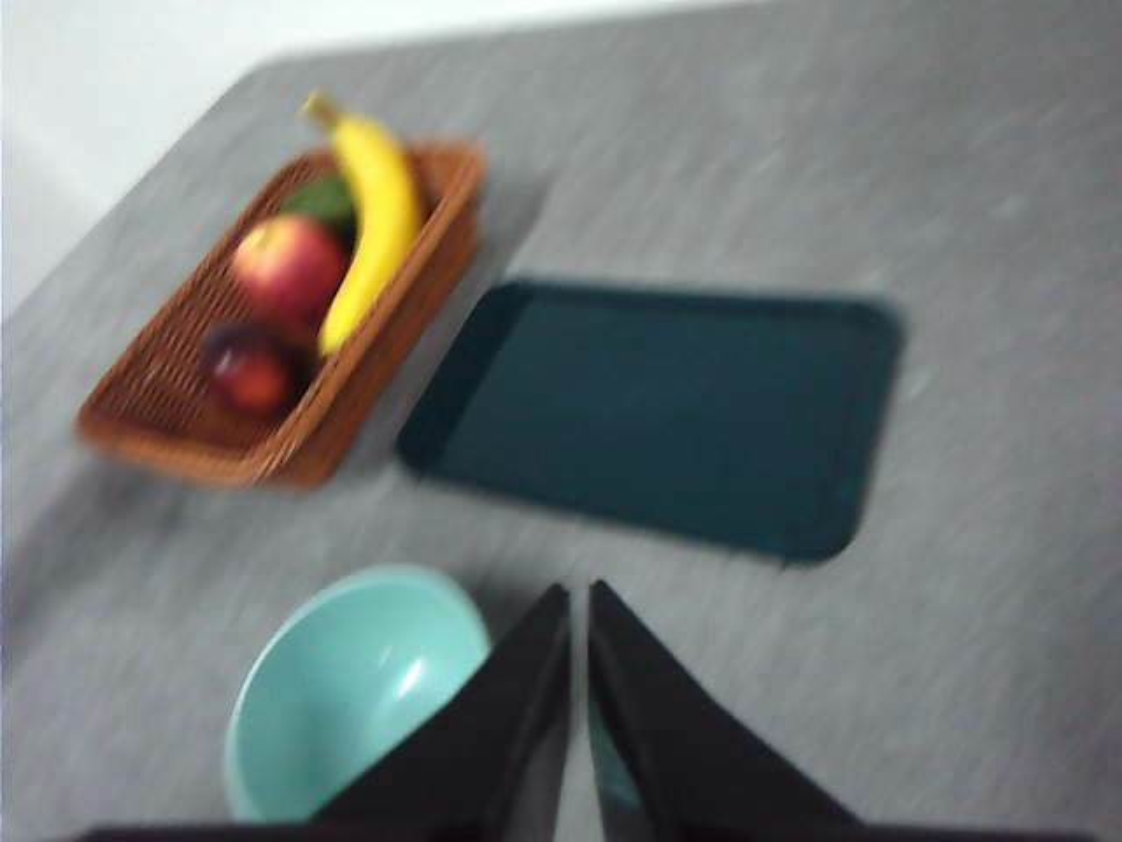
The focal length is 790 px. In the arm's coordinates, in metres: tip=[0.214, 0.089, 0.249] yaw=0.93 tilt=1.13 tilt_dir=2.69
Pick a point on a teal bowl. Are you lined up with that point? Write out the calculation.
Teal bowl: at (353, 690)
Going straight down, the gripper lands: below the image
Offset right in the image ~ -0.189 m
Offset up in the image ~ 0.093 m
Image right, in the arm's axes = (cos(yaw), sin(yaw)) = (cos(0.93), sin(0.93)) = (0.598, 0.802)
Image up, in the arm's axes = (-sin(yaw), cos(yaw)) = (-0.802, 0.598)
Move = offset right * image right + offset up * image up = -0.189 * (0.598, 0.802) + 0.093 * (-0.802, 0.598) = (-0.188, -0.096) m
Target = tip + move = (0.214, 0.089) + (-0.188, -0.096) = (0.026, -0.007) m
Length of the move = sqrt((-0.188)**2 + (-0.096)**2) = 0.211 m
Lined up (within 0.02 m)? 0.211 >= 0.02, so no
